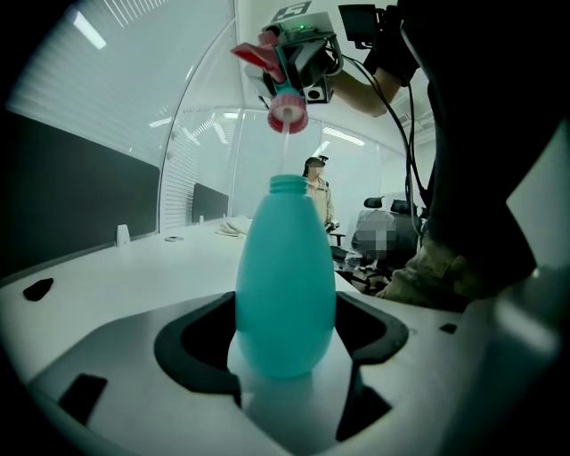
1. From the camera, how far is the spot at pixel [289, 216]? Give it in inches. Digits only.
2.7
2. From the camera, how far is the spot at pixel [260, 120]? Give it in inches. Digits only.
63.3
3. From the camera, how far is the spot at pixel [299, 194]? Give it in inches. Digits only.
2.9
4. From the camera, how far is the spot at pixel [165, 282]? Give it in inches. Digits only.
6.3
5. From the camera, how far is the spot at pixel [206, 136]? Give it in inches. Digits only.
28.2
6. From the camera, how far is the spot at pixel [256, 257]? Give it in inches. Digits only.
2.6
